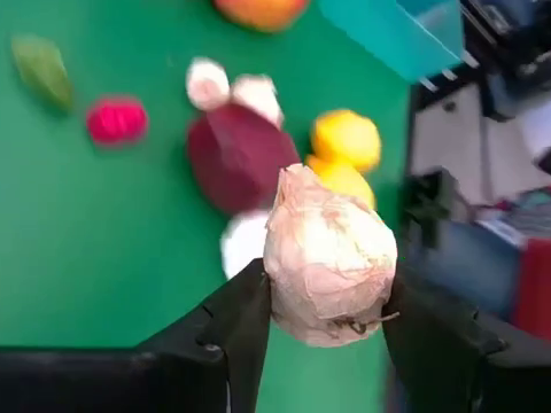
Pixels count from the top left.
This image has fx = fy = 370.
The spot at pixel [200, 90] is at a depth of 0.273 m.
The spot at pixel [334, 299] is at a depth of 0.091 m.
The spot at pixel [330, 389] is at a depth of 0.281 m.
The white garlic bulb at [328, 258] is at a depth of 0.090 m.
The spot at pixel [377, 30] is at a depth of 0.419 m.
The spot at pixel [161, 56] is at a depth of 0.273 m.
